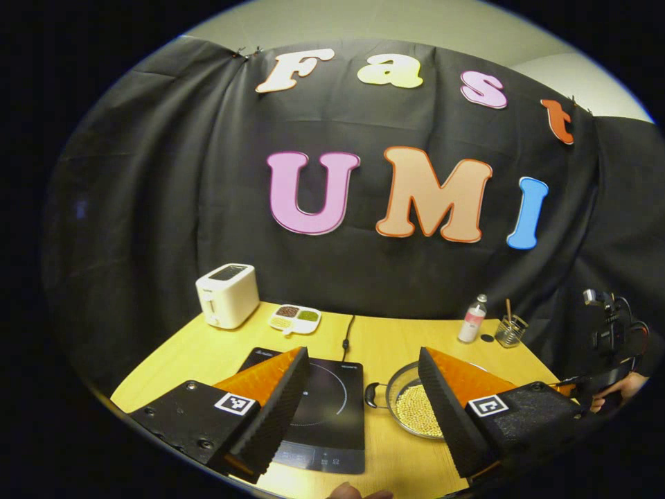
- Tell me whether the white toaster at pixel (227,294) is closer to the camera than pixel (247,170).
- Yes.
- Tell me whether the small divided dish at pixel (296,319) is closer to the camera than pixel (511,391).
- No.
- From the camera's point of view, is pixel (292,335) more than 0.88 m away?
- No.
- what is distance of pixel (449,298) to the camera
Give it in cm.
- About 68.4 cm.
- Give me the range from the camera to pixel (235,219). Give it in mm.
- About 744 mm.
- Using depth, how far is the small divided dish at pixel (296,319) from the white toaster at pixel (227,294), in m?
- About 0.240 m.
